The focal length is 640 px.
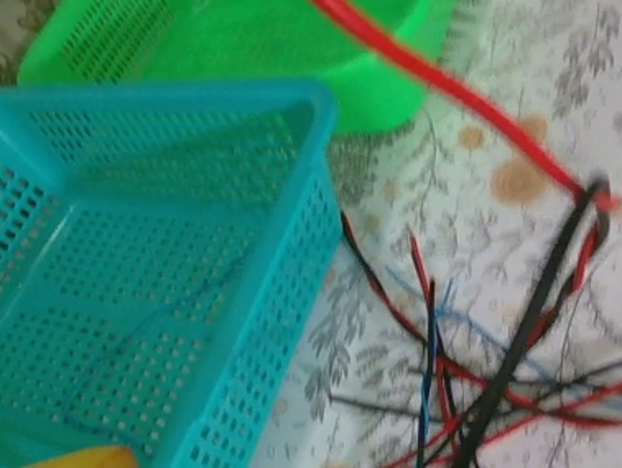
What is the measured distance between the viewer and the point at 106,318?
500mm

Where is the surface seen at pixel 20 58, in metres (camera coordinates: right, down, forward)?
(-0.264, -0.161, 0.629)

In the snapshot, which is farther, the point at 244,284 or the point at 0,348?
the point at 0,348

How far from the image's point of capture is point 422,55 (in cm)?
42.4

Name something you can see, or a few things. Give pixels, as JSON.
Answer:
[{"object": "red cable", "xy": [366, 22]}]

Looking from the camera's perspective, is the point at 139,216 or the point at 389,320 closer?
the point at 389,320

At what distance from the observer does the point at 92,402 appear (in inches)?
18.24

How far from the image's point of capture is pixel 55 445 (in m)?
0.444

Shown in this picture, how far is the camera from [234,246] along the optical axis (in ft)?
1.581

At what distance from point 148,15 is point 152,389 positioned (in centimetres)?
40.0

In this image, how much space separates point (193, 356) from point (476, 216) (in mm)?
211

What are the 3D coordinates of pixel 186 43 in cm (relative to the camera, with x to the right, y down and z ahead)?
(-12.3, -19.2, 67.1)

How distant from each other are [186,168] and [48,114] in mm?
125

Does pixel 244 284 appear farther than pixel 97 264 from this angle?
No

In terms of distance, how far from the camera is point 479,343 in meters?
0.354

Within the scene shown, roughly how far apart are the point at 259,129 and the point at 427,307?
0.156 meters

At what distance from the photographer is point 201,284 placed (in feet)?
1.564

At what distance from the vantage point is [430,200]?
426mm
